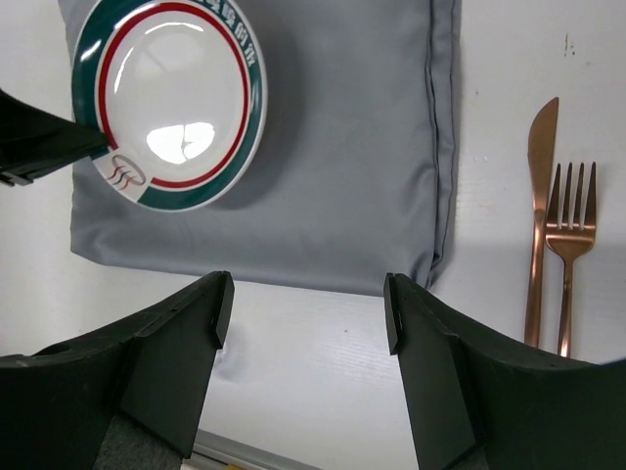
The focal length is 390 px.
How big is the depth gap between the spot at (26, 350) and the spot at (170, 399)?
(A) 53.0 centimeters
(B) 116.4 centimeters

(A) 53.0 centimeters

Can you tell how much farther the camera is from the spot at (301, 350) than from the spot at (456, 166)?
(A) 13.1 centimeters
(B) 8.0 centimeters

(B) 8.0 centimeters

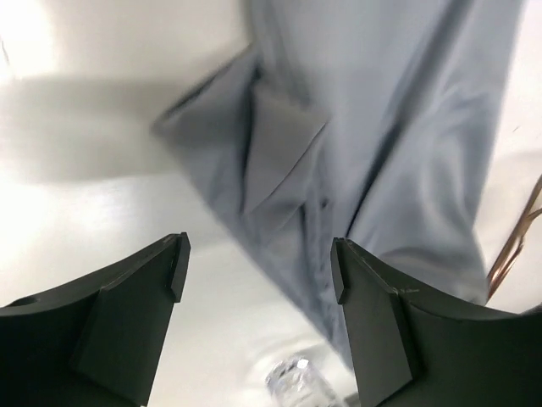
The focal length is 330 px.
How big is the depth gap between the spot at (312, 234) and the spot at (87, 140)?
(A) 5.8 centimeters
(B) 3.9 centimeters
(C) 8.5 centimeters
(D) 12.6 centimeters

(C) 8.5 centimeters

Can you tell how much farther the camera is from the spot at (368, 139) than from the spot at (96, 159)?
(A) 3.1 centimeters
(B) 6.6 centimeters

(B) 6.6 centimeters

